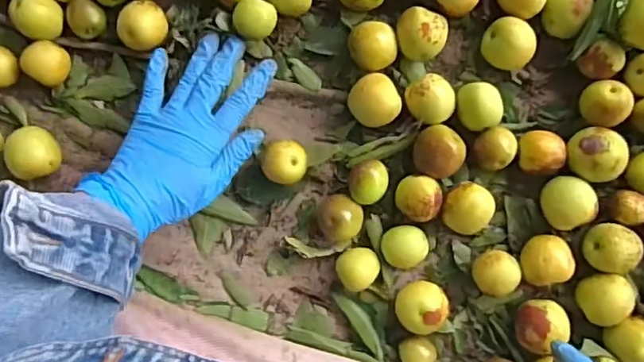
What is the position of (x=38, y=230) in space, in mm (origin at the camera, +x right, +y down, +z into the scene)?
(-152, 27, 309)

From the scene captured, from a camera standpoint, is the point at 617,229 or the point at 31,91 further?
the point at 31,91

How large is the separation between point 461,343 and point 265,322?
0.534ft

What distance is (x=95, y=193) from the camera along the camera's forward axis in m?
0.387

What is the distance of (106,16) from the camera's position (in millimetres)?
467

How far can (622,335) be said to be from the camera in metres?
0.436

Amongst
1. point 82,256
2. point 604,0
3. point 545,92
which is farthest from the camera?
point 545,92

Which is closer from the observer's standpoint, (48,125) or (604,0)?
(604,0)

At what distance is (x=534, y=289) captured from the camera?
470mm

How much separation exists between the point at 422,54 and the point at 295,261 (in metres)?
0.196

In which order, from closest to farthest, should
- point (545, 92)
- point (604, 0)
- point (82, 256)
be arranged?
point (82, 256)
point (604, 0)
point (545, 92)

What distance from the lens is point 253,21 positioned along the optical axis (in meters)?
0.440

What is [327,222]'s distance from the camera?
0.447m

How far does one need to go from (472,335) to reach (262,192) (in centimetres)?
20.9

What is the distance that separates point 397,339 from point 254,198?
0.165m

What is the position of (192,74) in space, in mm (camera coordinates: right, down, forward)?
(-100, -82, 442)

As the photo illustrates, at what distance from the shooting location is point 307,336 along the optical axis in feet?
1.521

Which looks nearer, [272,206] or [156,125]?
[156,125]

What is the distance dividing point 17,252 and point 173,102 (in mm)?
183

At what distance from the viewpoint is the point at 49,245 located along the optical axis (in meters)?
0.310

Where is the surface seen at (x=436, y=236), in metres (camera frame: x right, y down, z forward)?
(0.094, 0.045, 0.473)

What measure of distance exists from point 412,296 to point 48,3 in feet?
1.213

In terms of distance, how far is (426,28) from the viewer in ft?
1.415
